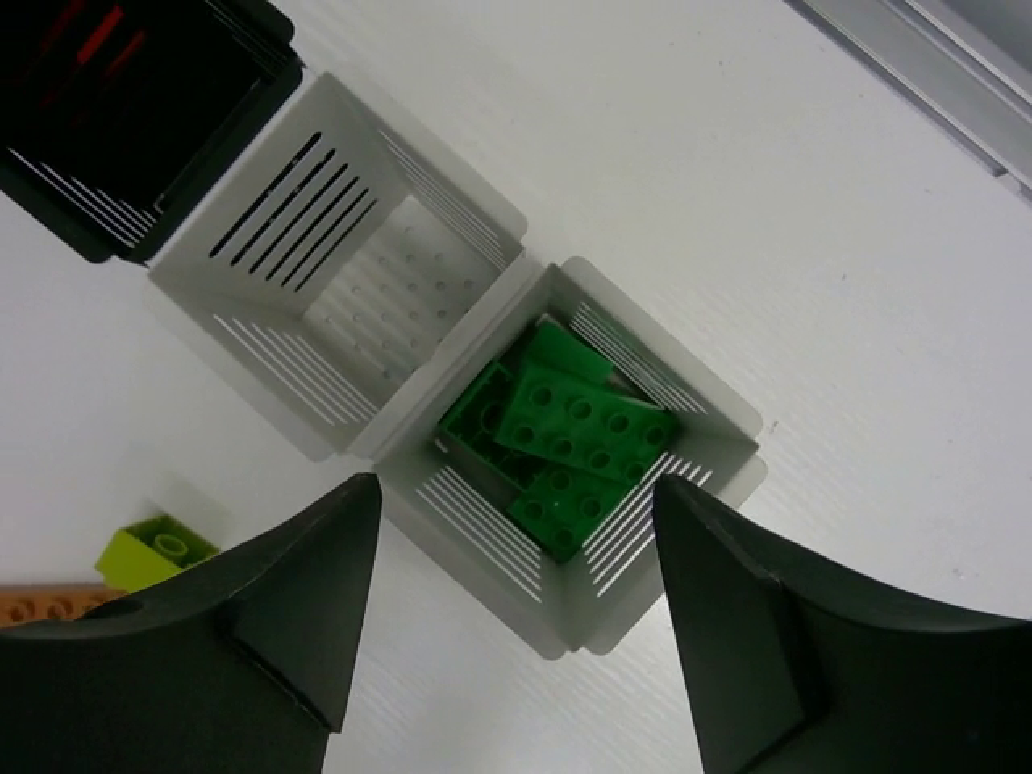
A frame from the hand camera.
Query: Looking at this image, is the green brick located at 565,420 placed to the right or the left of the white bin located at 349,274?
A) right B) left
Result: A) right
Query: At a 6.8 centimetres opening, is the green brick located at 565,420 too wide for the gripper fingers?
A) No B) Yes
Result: A) No
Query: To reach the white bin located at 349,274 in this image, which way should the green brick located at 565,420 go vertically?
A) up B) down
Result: A) up
